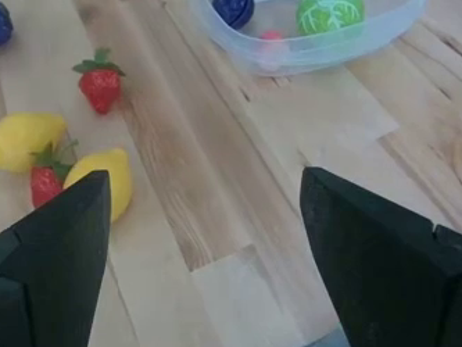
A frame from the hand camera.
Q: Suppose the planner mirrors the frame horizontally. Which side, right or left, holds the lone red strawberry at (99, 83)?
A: Right.
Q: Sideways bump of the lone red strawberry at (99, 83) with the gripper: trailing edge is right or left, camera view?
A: Right.
